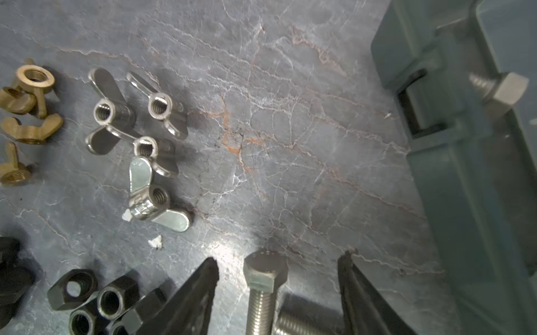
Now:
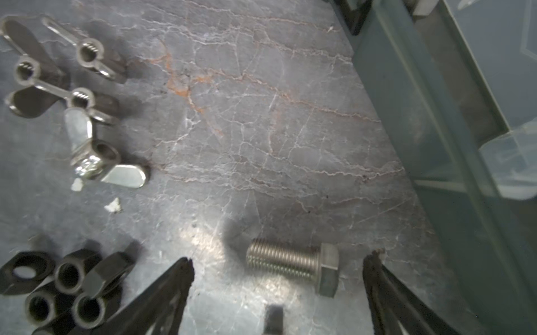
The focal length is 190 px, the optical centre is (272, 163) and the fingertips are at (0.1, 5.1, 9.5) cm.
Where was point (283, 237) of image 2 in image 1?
[310, 311]
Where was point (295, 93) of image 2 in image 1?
[343, 172]
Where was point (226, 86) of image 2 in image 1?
[276, 152]
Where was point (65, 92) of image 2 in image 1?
[133, 139]
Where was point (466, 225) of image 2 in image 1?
out of view
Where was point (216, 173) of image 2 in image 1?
[254, 233]
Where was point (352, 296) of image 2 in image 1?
out of view
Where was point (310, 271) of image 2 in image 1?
out of view
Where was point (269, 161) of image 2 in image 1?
[307, 233]
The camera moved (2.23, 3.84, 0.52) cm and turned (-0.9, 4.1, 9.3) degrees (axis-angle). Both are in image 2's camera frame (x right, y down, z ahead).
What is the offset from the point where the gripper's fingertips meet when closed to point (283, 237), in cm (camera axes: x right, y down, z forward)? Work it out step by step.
Same point in image 1: (310, 311)
Lens distortion: small
Without the rotation = (310, 311) rotated by (0.9, -4.1, -9.3) degrees = (318, 297)
Parallax in y = 297 - 237 = 60 px
Pixels from centre = 297 - 163 = 134 px
Depth = (focal length · move down - pixels from centre · move ahead) / parallax = (190 · 3.84 - 134 · 0.52) / 60 = (729.6 - 69.68) / 60 = 659.92 / 60 = 11.0 cm
Right of the camera ≈ 0.7 cm
Down from the camera ≈ 4.0 cm
Offset = (right, down, depth) - fingertips = (0.7, 4.0, 11.0) - (0.1, 5.1, 9.5) = (0.6, -1.1, 1.5) cm
Between the fingers? no
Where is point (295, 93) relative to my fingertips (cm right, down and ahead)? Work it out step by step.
Same point in image 1: (343, 172)
Lens distortion: small, but non-square pixels can throw off triangulation
Depth ≈ 12.1 cm
Right of the camera ≈ 1.5 cm
Down from the camera ≈ -4.1 cm
Offset = (right, down, depth) - fingertips = (1.5, -4.1, 12.1) - (0.1, 5.1, 9.5) = (1.4, -9.2, 2.6) cm
Between the fingers? no
